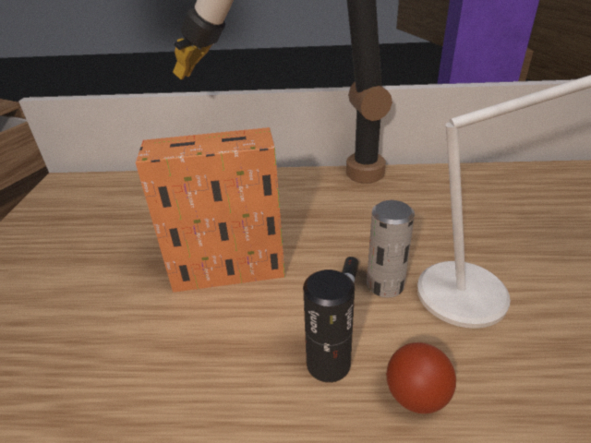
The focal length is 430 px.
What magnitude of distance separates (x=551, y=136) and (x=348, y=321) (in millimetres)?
701

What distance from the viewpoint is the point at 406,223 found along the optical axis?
52.7 cm

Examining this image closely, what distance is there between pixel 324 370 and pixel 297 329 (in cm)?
9.2

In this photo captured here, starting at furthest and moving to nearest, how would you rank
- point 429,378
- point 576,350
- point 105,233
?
point 105,233 > point 576,350 > point 429,378

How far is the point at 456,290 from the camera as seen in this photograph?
585mm

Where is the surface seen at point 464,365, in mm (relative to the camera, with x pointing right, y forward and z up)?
(200, 510, -171)

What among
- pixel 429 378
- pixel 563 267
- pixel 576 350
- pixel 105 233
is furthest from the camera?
pixel 105 233

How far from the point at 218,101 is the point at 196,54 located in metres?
0.190

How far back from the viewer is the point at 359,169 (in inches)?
33.03

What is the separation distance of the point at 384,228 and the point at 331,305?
15.3 centimetres

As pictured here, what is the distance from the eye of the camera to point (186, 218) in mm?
560

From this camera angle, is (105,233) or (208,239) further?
(105,233)

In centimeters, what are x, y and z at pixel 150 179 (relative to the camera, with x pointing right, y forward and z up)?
(-17.5, 52.0, 5.1)

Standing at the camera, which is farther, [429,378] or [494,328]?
[494,328]

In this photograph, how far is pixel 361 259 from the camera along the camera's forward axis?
0.671 metres

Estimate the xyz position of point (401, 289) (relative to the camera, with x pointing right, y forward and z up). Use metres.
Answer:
(0.147, 0.598, -0.094)

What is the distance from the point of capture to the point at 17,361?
21.35 inches

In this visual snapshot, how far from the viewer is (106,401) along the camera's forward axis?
491 mm

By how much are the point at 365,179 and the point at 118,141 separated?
52.7 centimetres

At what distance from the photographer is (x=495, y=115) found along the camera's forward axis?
1.434 ft

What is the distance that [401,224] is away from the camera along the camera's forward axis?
20.68 inches

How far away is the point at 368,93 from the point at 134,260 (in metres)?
0.484
